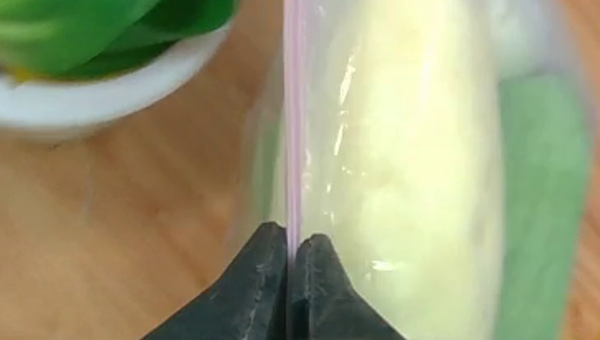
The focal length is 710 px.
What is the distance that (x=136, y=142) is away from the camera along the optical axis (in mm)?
451

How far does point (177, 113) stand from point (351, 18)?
0.961ft

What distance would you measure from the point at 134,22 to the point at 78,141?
0.166m

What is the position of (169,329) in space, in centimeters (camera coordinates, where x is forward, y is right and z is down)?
(9.3, -1.7, 2.1)

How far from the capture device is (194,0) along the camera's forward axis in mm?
305

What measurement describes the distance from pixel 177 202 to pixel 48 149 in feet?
0.275

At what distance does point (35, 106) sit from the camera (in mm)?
290

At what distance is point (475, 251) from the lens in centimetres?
19.2

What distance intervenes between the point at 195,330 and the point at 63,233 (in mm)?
355

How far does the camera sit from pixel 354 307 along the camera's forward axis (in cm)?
10.0

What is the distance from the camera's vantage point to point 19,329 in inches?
15.92

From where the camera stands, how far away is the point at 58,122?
0.292 m

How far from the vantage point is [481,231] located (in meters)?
0.194

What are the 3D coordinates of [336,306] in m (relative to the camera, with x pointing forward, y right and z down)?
(0.100, 0.005, 0.019)

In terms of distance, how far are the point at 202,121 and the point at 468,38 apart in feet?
0.962

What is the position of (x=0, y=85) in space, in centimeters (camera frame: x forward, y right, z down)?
(28.7, -12.0, -3.4)

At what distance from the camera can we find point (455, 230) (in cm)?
18.8
